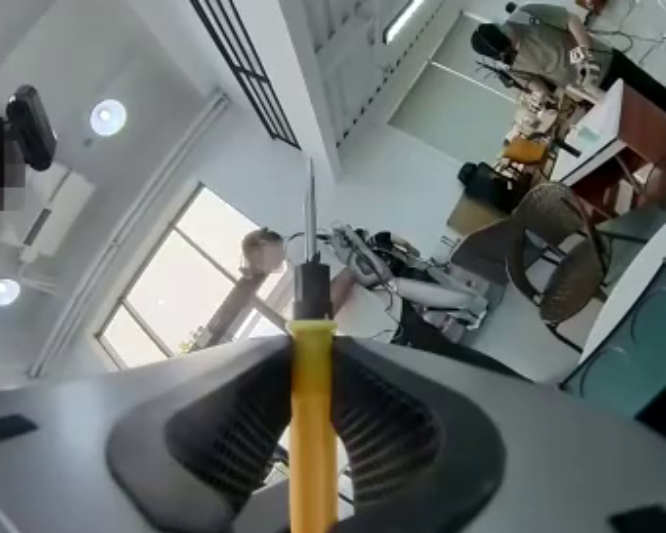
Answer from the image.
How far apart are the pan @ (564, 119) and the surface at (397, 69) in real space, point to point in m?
I can't find the pan in this picture.
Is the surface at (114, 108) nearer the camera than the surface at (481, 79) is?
yes
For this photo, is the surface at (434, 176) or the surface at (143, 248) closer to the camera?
the surface at (434, 176)
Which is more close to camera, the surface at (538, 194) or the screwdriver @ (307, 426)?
the screwdriver @ (307, 426)
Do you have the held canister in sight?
no
